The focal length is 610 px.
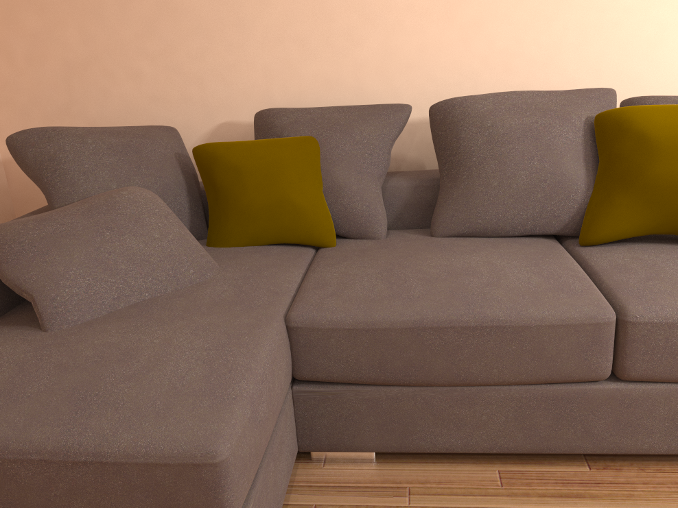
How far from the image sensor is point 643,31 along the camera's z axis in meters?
2.83

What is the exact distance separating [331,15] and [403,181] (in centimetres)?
92

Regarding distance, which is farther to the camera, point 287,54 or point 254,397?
point 287,54

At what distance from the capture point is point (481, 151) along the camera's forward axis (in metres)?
2.46

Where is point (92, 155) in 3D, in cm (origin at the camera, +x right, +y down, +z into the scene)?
(-100, -40, 248)

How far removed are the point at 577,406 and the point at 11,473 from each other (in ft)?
5.10

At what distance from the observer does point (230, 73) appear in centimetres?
309

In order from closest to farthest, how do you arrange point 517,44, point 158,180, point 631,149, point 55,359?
1. point 55,359
2. point 631,149
3. point 158,180
4. point 517,44

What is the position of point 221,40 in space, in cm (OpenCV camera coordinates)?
(-59, -107, 305)

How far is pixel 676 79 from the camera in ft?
9.45

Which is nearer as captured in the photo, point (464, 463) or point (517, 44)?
point (464, 463)

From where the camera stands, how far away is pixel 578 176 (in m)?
2.36

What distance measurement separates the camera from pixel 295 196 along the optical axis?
252 centimetres

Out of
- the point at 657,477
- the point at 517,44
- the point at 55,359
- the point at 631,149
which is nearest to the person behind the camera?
the point at 55,359

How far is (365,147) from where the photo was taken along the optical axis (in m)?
2.65

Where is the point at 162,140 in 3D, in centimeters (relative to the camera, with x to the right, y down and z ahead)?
(-81, -52, 278)

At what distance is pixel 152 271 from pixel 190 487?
90 cm

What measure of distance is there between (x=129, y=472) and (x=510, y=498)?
44.6 inches

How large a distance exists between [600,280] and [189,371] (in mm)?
1334

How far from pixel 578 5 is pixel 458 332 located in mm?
1869

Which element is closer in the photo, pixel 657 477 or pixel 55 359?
pixel 55 359

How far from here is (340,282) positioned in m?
2.10

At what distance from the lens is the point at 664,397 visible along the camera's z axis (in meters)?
1.83
